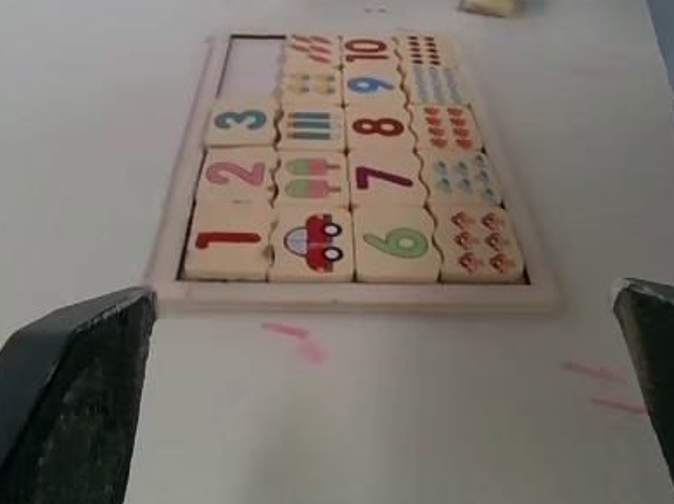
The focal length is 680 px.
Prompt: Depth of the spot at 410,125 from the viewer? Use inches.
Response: 11.3 in

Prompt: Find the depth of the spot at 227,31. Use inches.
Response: 14.0 in

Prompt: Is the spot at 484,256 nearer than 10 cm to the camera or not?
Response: no

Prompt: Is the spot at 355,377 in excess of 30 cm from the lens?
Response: no

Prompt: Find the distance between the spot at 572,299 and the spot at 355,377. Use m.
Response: 0.079 m

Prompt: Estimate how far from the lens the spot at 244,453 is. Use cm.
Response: 17.4 cm

